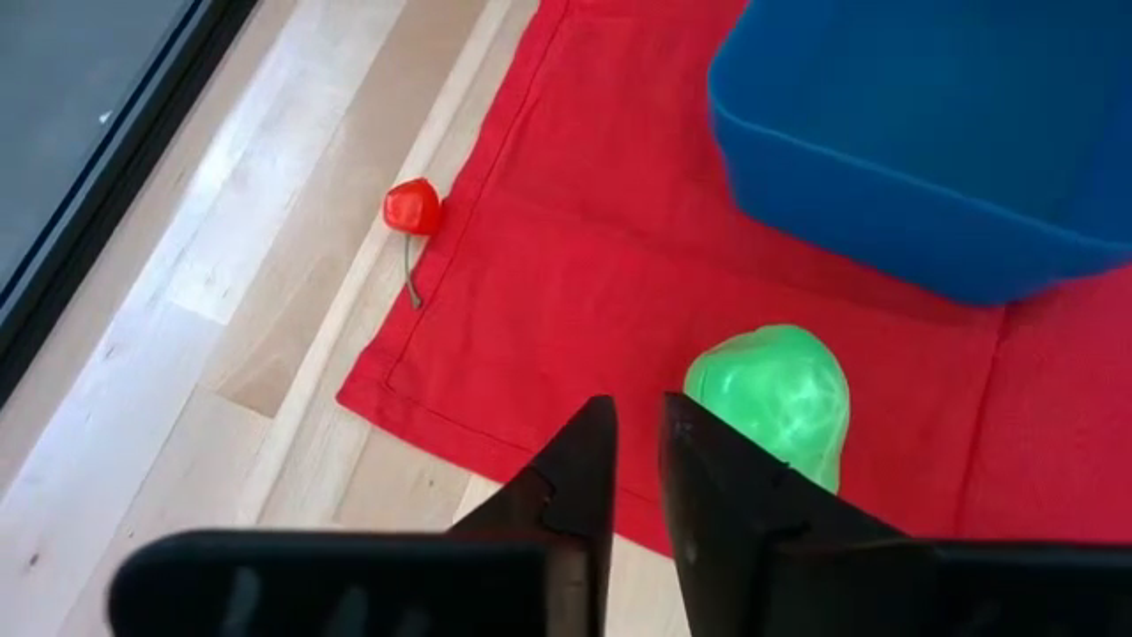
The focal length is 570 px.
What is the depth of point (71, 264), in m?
0.284
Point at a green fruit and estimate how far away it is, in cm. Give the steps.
Location: (764, 379)
Edge pixels: (720, 345), (845, 431)
Span in the image = sqrt((845 - 720)^2 + (431 - 345)^2) = 152 px
Real span: about 4.3 cm
Depth = focal length * real span / span in the image = 570 * 4.3 / 152 = 16.1 cm
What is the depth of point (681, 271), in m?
0.225
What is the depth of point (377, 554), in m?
0.035
